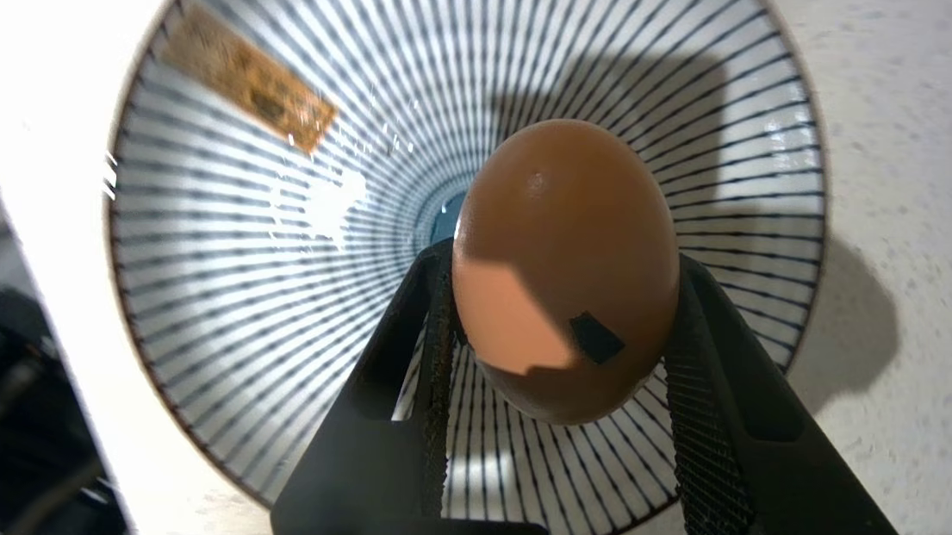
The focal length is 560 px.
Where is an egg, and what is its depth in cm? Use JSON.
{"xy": [567, 264], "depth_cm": 8.9}
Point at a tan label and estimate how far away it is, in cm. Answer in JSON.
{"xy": [207, 51], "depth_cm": 12.4}
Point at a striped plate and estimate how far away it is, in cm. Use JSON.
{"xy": [268, 236], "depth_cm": 14.4}
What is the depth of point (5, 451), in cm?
74.7
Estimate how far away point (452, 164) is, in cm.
14.7
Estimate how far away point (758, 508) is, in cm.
6.4
